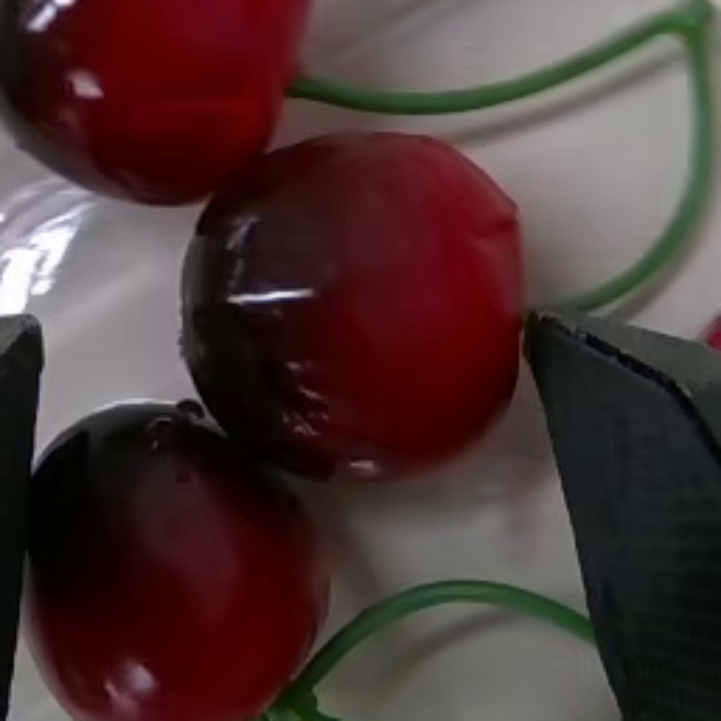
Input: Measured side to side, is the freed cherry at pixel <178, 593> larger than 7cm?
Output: No.
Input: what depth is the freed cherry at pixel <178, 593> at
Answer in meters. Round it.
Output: Close to 0.10m.
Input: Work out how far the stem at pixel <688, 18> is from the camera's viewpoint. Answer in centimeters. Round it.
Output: That's 11cm.
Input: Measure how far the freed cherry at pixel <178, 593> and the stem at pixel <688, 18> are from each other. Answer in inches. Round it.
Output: approx 3in
